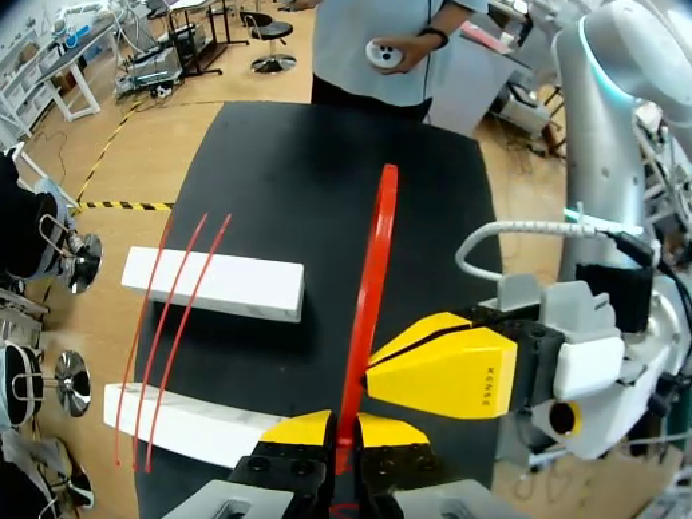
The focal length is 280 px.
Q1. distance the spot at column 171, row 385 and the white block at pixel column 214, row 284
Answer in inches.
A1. That's roughly 8.5 in.

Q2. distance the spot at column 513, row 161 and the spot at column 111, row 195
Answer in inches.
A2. That's roughly 112.5 in.

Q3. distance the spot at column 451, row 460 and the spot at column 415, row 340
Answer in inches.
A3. That's roughly 18.2 in.

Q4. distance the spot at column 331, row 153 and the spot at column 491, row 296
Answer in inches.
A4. That's roughly 17.6 in.

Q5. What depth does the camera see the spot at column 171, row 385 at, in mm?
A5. Looks like 378 mm.

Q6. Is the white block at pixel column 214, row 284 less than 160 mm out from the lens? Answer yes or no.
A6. No.

